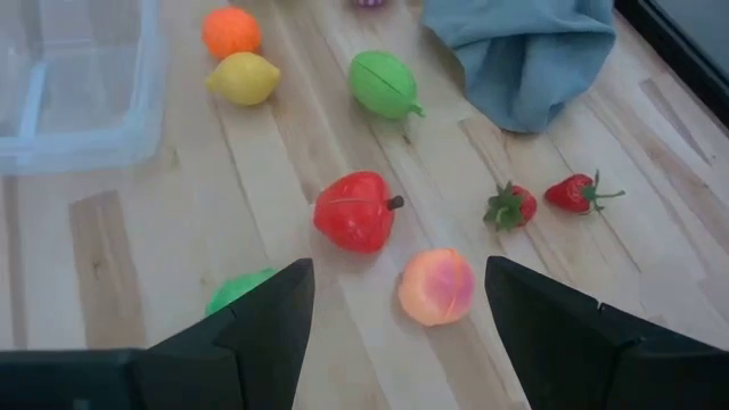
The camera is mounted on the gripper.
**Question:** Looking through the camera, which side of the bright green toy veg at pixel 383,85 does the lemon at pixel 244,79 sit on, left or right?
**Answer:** Left

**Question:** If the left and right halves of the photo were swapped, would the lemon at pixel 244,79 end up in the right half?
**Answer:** Yes

